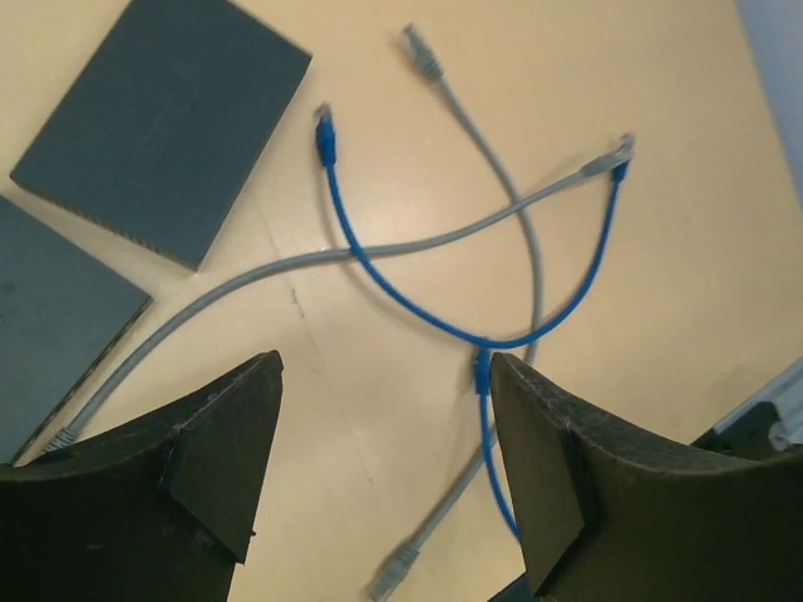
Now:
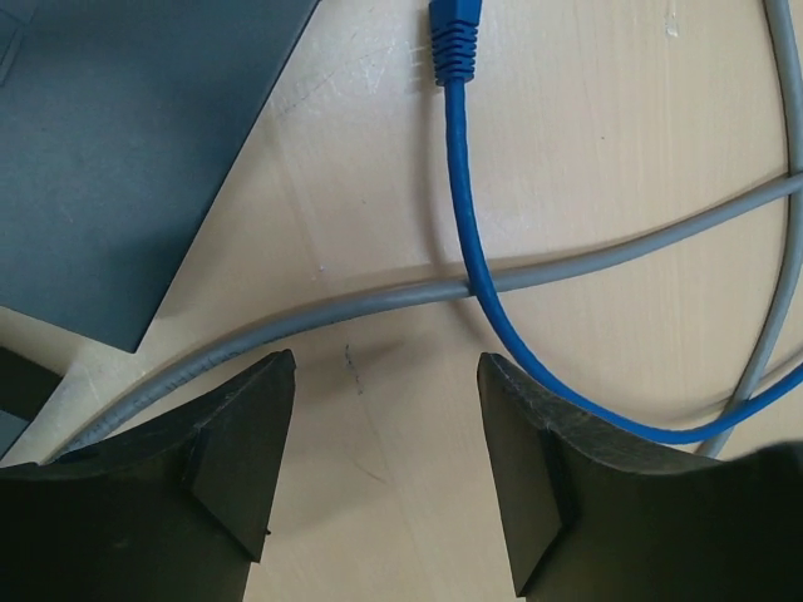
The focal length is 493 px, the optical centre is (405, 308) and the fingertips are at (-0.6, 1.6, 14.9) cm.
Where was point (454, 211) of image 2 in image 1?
[340, 221]
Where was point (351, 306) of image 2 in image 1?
[292, 262]
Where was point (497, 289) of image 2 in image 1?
[370, 259]
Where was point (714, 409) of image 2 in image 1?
[526, 328]
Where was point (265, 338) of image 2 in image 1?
[246, 280]
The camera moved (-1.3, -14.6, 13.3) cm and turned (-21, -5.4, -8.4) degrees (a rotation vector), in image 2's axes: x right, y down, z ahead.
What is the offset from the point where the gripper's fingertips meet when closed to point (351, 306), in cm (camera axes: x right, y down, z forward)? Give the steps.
Match in image 1: (292, 262)
Lens distortion: small
Corrected for the turn = (292, 262) rotated by (21, 5.4, 8.4) degrees = (353, 52)
Disparity in y = 52 - 306 = -254 px
Pixels from centre = 52 - 308 = -256 px
Depth = (focal length * move down - pixels from centre * move ahead) / disparity = (493 * (-14.6) - (-256) * 13.3) / (-254) = (-7197.8 - (-3404.8)) / (-254) = -3793 / (-254) = 14.9 cm
Right of the camera = (x - centre x) * depth / focal length = (351 - 405) * 14.9 / 493 = -1.6 cm
Down from the camera = (y - centre y) * depth / focal length = (306 - 308) * 14.9 / 493 = -0.1 cm
From the fingertips = (right, down, depth) - fingertips = (-1.6, -0.1, 14.9) - (-0.6, 1.6, 14.9) = (-1.0, -1.7, 0.0) cm
Between the fingers? maybe
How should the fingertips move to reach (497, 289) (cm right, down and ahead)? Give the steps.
Match in image 1: (370, 259)
Lens distortion: small
Corrected for the turn = (370, 259) rotated by (21, 5.4, 8.4) degrees = (438, 59)
Disparity in y = 59 - 289 = -230 px
Pixels from centre = 59 - 308 = -249 px
Depth = (focal length * move down - pixels from centre * move ahead) / disparity = (493 * (-14.6) - (-249) * 13.3) / (-230) = (-7197.8 - (-3311.7)) / (-230) = -3886.1 / (-230) = 16.9 cm
Right of the camera = (x - centre x) * depth / focal length = (497 - 405) * 16.9 / 493 = 3.2 cm
Down from the camera = (y - centre y) * depth / focal length = (289 - 308) * 16.9 / 493 = -0.7 cm
From the fingertips = (right, down, depth) - fingertips = (3.2, -0.7, 16.9) - (-0.6, 1.6, 14.9) = (3.8, -2.3, 2.0) cm
Between the fingers? no
